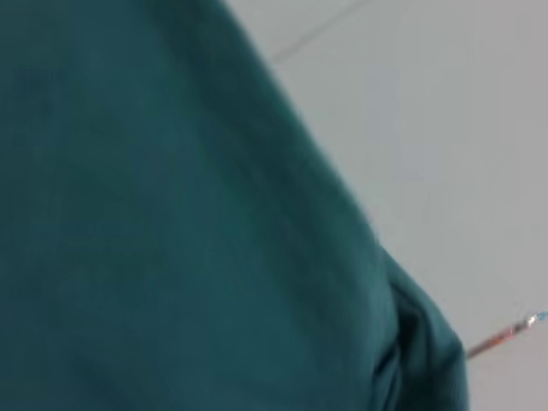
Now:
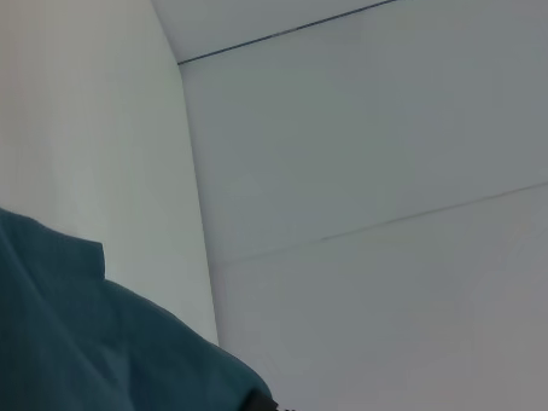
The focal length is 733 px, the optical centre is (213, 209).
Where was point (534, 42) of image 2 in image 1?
out of view
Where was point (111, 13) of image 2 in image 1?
out of view
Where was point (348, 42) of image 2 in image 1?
out of view
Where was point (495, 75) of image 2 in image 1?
out of view
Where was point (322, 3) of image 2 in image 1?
out of view
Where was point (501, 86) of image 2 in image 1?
out of view
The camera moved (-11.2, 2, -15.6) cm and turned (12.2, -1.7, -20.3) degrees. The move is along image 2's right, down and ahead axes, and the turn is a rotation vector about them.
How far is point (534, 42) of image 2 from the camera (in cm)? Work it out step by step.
Match in image 1: out of view, so can't triangulate
Depth by eye ~ 102.7 cm
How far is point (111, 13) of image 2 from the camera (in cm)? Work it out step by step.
Match in image 1: out of view, so can't triangulate
Depth by eye ~ 79.2 cm
